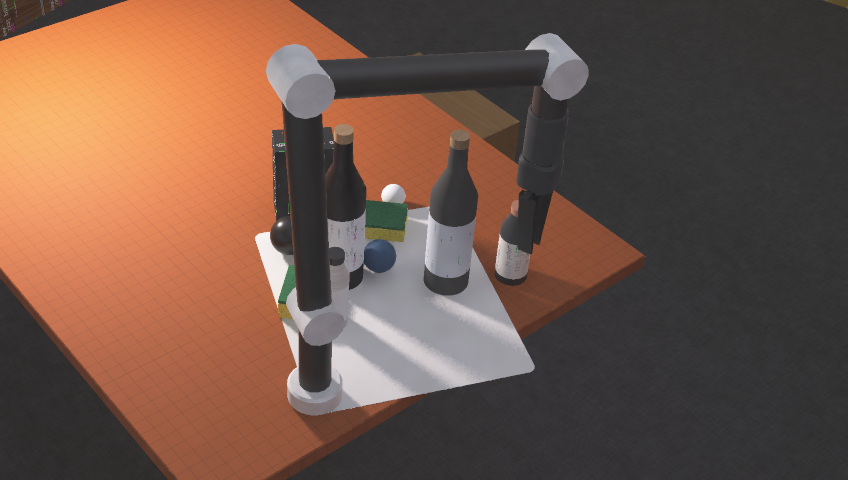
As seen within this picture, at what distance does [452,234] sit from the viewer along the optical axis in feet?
6.360

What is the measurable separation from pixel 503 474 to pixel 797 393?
33.32 inches

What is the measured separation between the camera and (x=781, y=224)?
3.724 metres

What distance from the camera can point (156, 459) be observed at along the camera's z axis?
1745 mm

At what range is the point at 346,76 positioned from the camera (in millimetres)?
1462

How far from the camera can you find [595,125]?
13.334 feet

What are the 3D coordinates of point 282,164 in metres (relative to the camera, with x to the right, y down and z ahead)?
(-0.239, -0.127, 2.054)

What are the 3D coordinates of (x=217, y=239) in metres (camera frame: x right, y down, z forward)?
(-0.356, -0.001, 2.098)

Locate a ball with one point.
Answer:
(393, 194)

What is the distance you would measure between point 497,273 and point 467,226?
0.152m

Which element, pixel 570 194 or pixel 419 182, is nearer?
pixel 419 182

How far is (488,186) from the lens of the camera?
2257 mm

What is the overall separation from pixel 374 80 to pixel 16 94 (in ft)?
3.851

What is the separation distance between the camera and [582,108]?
162.83 inches

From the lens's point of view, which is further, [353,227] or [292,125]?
[353,227]

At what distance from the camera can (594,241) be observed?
2156mm

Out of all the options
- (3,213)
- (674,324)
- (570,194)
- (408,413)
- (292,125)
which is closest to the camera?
(292,125)

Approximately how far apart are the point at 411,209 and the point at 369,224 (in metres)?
0.119
